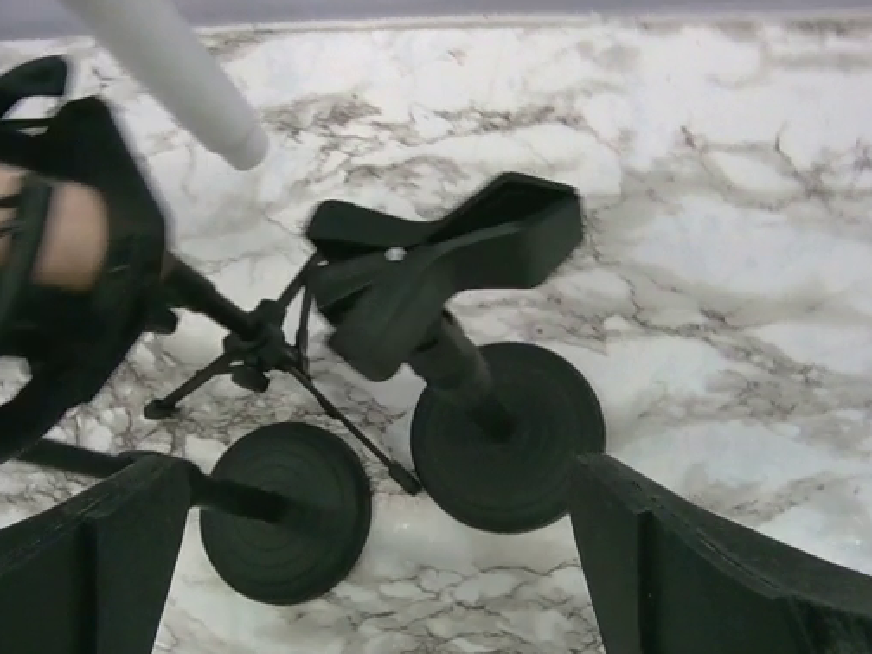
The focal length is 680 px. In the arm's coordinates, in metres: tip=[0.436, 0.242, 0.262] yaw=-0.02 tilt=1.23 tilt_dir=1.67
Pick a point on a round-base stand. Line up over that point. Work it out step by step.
Round-base stand: pixel (506, 485)
Where the gripper would land: (532, 562)
Error right in the picture ≈ -0.010 m
Error up in the picture ≈ 0.040 m
Picture right, in the arm's axes = (cos(yaw), sin(yaw)) = (cos(-0.02), sin(-0.02)) = (1.000, -0.020)
Picture up, in the arm's axes = (-sin(yaw), cos(yaw)) = (0.020, 1.000)
Move = error right × picture right + error up × picture up = -0.010 × (1.000, -0.020) + 0.040 × (0.020, 1.000) = (-0.009, 0.040) m
Target = tip + move = (0.436, 0.242) + (-0.009, 0.040) = (0.427, 0.282) m
Distance to move = √((-0.009)² + 0.040²) = 0.041 m
Lined up already (within 0.02 m)? 0.041 ≥ 0.02, so no
